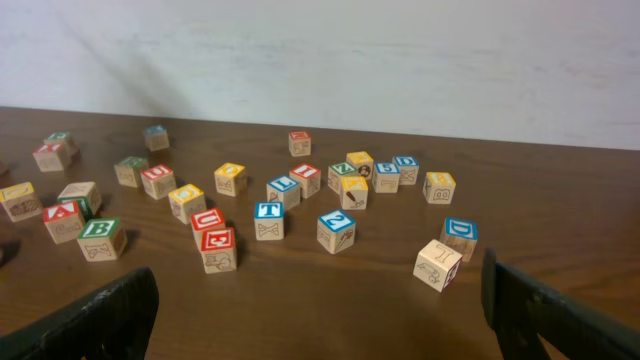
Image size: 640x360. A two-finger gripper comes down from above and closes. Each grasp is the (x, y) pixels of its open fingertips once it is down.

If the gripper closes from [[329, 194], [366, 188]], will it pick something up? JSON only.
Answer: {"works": true}

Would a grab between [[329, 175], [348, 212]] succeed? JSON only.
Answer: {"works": true}

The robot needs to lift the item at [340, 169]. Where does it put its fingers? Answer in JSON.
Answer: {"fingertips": [[326, 178], [355, 210]]}

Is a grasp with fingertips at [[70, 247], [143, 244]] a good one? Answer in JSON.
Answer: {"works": true}

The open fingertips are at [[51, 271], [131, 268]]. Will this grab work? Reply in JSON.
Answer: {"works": false, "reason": "misses"}

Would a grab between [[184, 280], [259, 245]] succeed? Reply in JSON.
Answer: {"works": true}

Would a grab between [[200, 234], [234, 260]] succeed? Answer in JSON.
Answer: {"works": false, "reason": "too_narrow"}

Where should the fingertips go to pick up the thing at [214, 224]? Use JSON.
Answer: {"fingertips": [[188, 256], [243, 238]]}

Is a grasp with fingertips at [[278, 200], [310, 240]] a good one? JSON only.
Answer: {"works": false, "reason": "slips"}

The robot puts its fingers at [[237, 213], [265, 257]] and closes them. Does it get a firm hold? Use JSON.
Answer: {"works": false, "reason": "slips"}

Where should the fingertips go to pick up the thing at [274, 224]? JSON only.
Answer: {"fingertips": [[246, 227], [293, 227]]}

